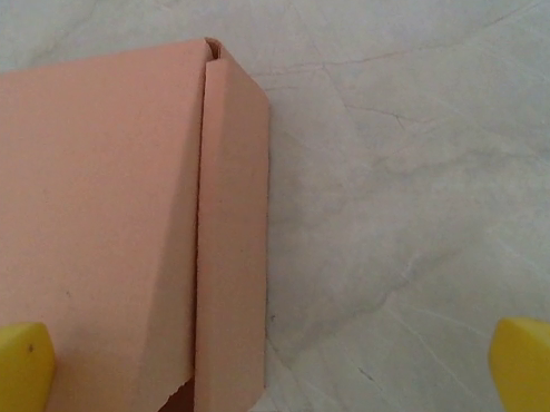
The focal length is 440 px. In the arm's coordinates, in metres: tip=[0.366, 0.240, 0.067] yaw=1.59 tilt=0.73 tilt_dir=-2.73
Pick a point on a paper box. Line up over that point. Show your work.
Paper box: at (57, 244)
Where the gripper would land: (323, 318)
Offset right in the picture ≈ -0.057 m
Offset up in the picture ≈ 0.023 m
Picture right, in the arm's axes = (cos(yaw), sin(yaw)) = (cos(1.59), sin(1.59)) = (-0.019, 1.000)
Picture up, in the arm's axes = (-sin(yaw), cos(yaw)) = (-1.000, -0.019)
Move = offset right × picture right + offset up × picture up = -0.057 × (-0.019, 1.000) + 0.023 × (-1.000, -0.019) = (-0.022, -0.057) m
New position = tip + move = (0.366, 0.240) + (-0.022, -0.057) = (0.344, 0.183) m
Length of the move = √((-0.022)² + (-0.057)²) = 0.061 m
Already lined up (within 0.02 m)? 0.061 ≥ 0.02, so no
